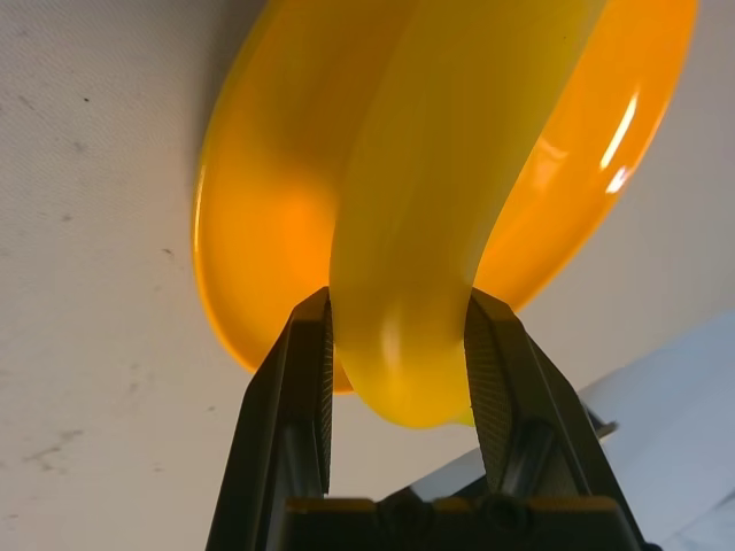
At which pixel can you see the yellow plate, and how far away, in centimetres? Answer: (x=269, y=218), 14 cm
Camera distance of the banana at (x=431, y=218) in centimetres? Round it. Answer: The picture puts the banana at (x=431, y=218) at a depth of 10 cm.
